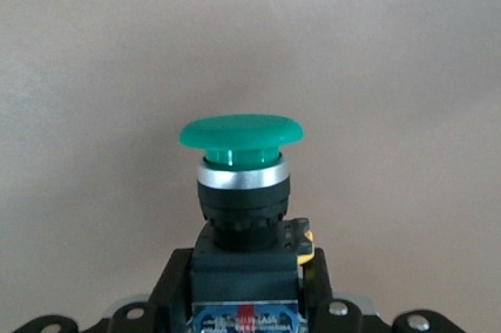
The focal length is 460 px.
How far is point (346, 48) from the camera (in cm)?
28.8
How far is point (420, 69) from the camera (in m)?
0.293
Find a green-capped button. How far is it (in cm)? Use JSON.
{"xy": [239, 142], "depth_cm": 13.5}
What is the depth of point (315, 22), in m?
0.284
